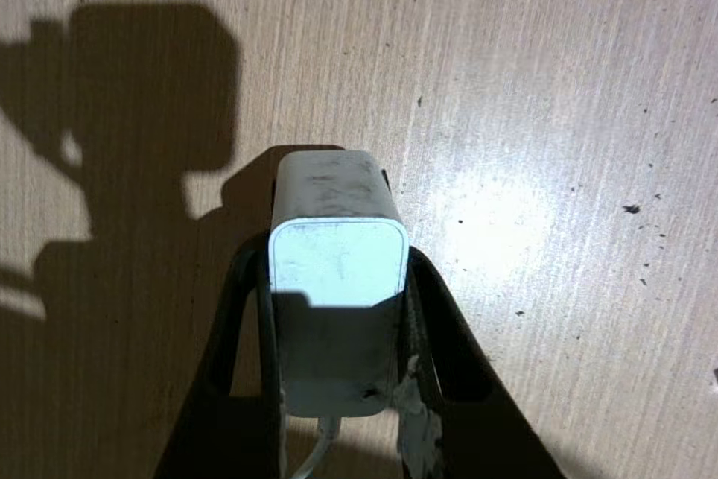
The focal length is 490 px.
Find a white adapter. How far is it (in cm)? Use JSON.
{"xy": [340, 235], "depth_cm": 10.3}
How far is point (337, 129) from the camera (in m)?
0.143
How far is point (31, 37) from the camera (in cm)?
14.2
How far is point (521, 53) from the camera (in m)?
0.134
